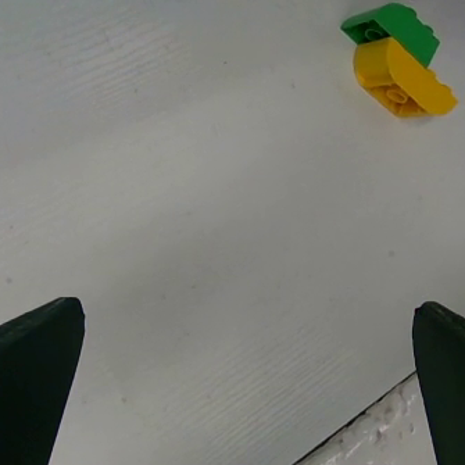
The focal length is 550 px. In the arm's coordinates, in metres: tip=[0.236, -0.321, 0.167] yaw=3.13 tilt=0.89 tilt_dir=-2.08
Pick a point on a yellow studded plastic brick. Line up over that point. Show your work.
Yellow studded plastic brick: pixel (406, 88)
Going straight down, the gripper lands at: (106, 248)
Offset right in the image ~ 0.161 m
Offset up in the image ~ 0.088 m
Image right, in the arm's axes = (cos(yaw), sin(yaw)) = (cos(3.13), sin(3.13)) = (-1.000, 0.012)
Image up, in the arm's axes = (-sin(yaw), cos(yaw)) = (-0.012, -1.000)
Move = offset right * image right + offset up * image up = 0.161 * (-1.000, 0.012) + 0.088 * (-0.012, -1.000) = (-0.162, -0.086) m
Goal = tip + move = (0.236, -0.321) + (-0.162, -0.086) = (0.074, -0.407) m
Length of the move = sqrt((-0.162)**2 + (-0.086)**2) = 0.183 m
Lined up before moving (within 0.02 m)? 0.183 >= 0.02, so no
